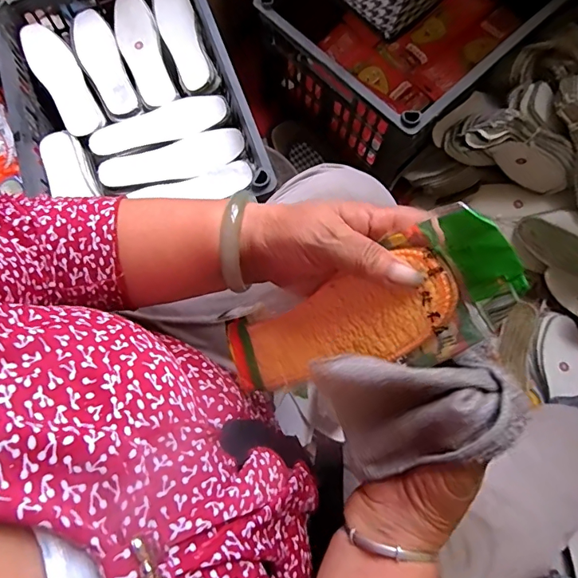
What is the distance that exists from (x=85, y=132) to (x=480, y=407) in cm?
71.5

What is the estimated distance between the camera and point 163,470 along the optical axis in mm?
236

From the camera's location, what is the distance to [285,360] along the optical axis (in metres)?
0.342

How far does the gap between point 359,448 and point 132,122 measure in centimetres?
63.1

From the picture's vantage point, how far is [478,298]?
262 mm

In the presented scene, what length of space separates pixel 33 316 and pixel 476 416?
25.9 cm

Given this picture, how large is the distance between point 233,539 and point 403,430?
0.119 m

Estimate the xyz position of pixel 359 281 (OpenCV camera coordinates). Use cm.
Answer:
(4.3, -0.6, 29.6)

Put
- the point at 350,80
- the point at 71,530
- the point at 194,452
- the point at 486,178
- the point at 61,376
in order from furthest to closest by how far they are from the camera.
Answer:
the point at 486,178 → the point at 350,80 → the point at 194,452 → the point at 61,376 → the point at 71,530

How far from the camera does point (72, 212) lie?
325mm

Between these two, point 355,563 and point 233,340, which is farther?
point 233,340

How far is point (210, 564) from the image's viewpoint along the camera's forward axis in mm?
228

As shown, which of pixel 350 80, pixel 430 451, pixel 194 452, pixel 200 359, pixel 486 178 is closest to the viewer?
pixel 194 452

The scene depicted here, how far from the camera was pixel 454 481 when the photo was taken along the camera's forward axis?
29.4 cm

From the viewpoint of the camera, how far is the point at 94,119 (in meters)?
0.720

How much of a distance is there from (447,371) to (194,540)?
0.540ft

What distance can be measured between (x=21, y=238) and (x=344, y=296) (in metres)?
0.226

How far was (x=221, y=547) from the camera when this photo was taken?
239 millimetres

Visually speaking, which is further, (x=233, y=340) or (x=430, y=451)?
(x=233, y=340)

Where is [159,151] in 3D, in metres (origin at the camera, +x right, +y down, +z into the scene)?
(-0.210, -0.223, 0.704)

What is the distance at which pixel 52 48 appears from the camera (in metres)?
0.740

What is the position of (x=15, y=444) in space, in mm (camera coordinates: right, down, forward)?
(-116, 65, 186)

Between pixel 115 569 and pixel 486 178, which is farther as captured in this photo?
pixel 486 178
